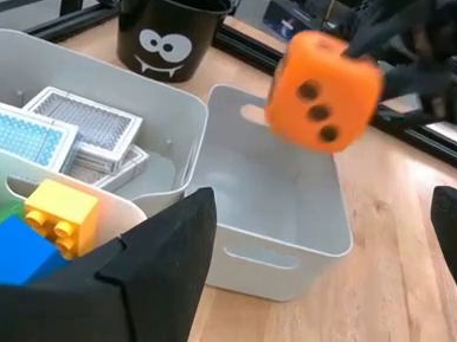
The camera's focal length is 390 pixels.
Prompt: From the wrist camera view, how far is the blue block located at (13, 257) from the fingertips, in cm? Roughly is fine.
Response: 17 cm.

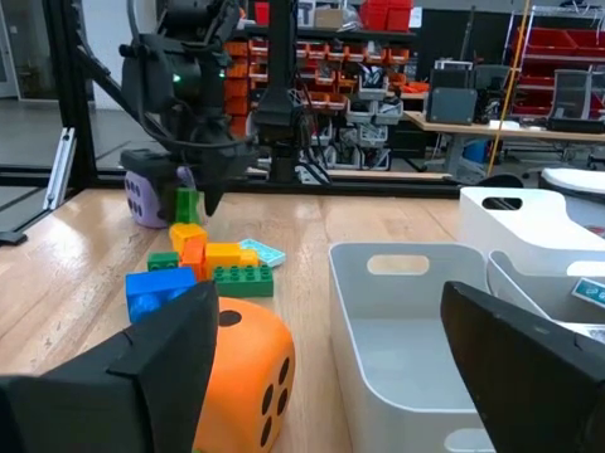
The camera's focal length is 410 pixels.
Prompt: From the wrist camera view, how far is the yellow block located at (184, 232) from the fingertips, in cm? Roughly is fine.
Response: 39 cm.

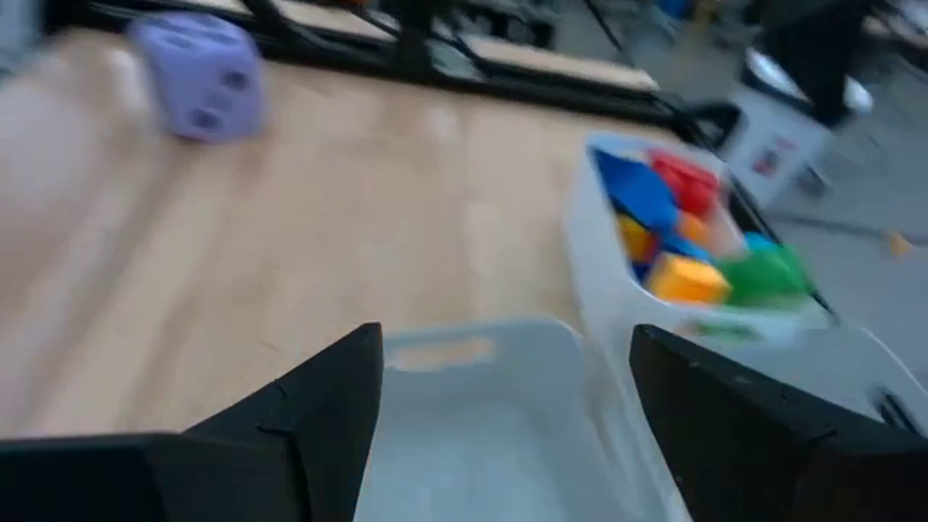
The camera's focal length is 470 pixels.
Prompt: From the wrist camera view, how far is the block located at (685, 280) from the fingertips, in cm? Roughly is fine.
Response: 21 cm.

